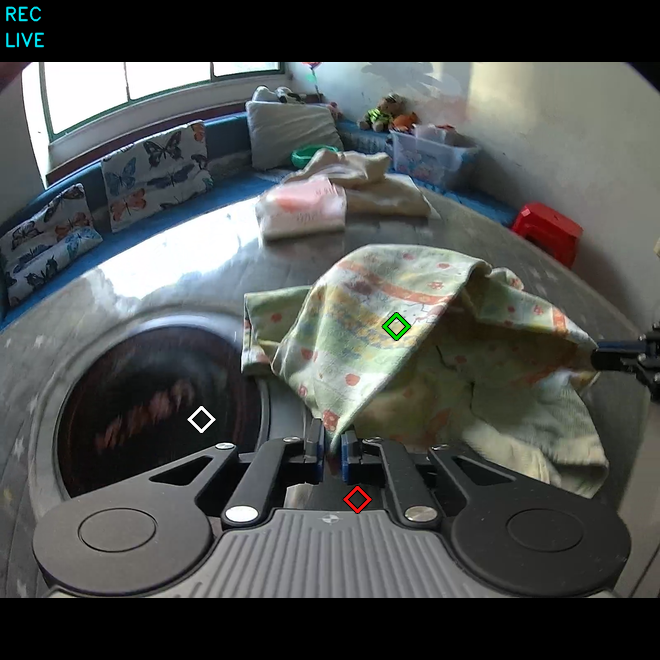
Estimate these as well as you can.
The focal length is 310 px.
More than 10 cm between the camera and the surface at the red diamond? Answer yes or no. yes
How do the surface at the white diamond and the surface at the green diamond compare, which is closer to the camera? The surface at the green diamond, I think.
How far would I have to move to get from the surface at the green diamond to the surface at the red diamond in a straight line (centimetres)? About 12.2 cm, straight-line.
